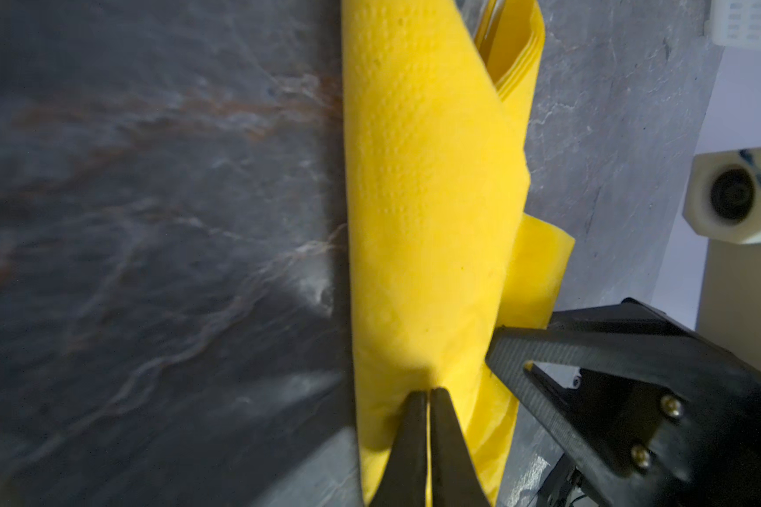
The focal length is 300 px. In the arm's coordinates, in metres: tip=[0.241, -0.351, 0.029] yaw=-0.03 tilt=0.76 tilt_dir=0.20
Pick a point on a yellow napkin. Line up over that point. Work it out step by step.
Yellow napkin: pixel (457, 265)
Spot straight below the gripper: (393, 386)
Error right in the image ≈ 0.010 m
Error up in the image ≈ 0.045 m
Image right, in the arm's axes = (cos(yaw), sin(yaw)) = (cos(-0.03), sin(-0.03)) = (1.000, -0.030)
Image up, in the arm's axes = (-sin(yaw), cos(yaw)) = (0.030, 1.000)
Move = error right · image right + error up · image up = 0.010 · (1.000, -0.030) + 0.045 · (0.030, 1.000) = (0.011, 0.045) m
New position = tip + move = (0.241, -0.351) + (0.011, 0.045) = (0.252, -0.306) m
Distance to move = √(0.011² + 0.045²) = 0.046 m
Lined up to begin with (within 0.02 m)? 0.046 ≥ 0.02, so no
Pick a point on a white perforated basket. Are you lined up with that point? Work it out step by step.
White perforated basket: pixel (755, 21)
Spot straight below the gripper: (393, 386)
Error right in the image ≈ 0.338 m
Error up in the image ≈ 0.163 m
Image right, in the arm's axes = (cos(yaw), sin(yaw)) = (cos(-0.03), sin(-0.03)) = (1.000, -0.030)
Image up, in the arm's axes = (-sin(yaw), cos(yaw)) = (0.030, 1.000)
Move = error right · image right + error up · image up = 0.338 · (1.000, -0.030) + 0.163 · (0.030, 1.000) = (0.343, 0.153) m
New position = tip + move = (0.241, -0.351) + (0.343, 0.153) = (0.584, -0.198) m
Distance to move = √(0.343² + 0.153²) = 0.376 m
Lined up (within 0.02 m)? 0.376 ≥ 0.02, so no
